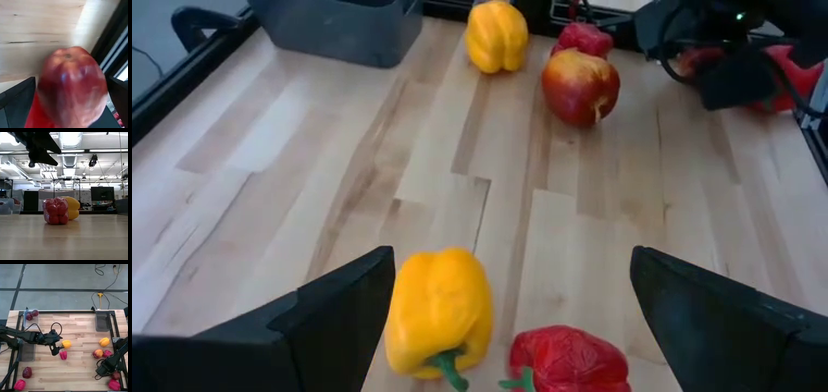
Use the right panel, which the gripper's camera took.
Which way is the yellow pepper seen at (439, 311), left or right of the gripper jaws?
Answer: Looks like left.
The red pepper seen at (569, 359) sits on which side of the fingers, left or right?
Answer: right
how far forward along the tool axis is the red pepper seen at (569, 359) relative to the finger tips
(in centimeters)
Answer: Estimated 7.0 centimeters.
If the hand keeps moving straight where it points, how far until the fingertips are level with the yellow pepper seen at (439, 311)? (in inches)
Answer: Around 3.2 inches to go.
